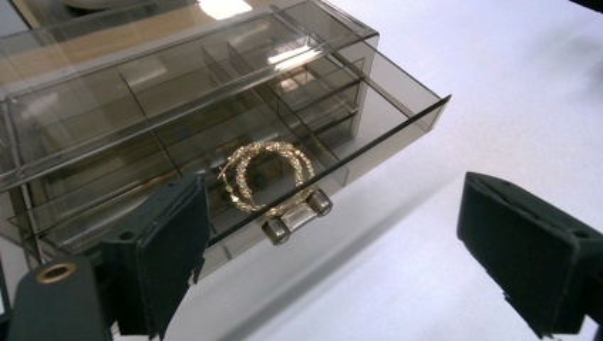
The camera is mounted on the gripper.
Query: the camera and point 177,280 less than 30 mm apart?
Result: No.
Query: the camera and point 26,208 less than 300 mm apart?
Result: Yes.
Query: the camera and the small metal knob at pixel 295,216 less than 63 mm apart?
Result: No.
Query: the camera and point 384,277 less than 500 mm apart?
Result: Yes.
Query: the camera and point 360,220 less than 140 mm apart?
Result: No.
